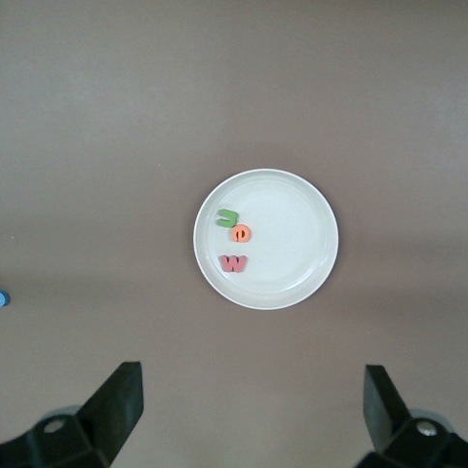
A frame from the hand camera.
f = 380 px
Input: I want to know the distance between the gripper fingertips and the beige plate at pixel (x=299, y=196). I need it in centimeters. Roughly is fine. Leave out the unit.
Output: 38
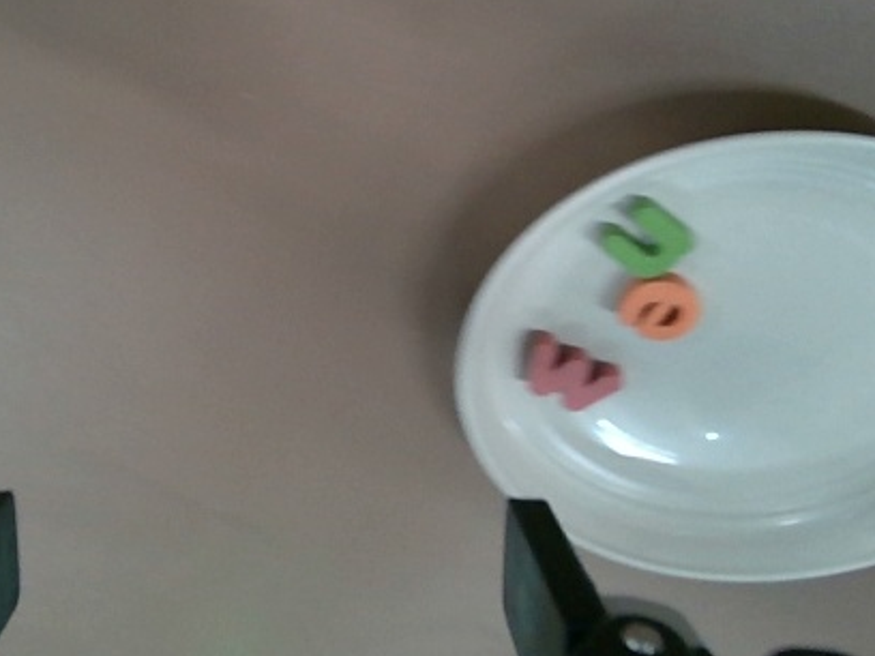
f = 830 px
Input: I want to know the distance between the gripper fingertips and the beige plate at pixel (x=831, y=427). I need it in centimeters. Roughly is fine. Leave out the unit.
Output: 25
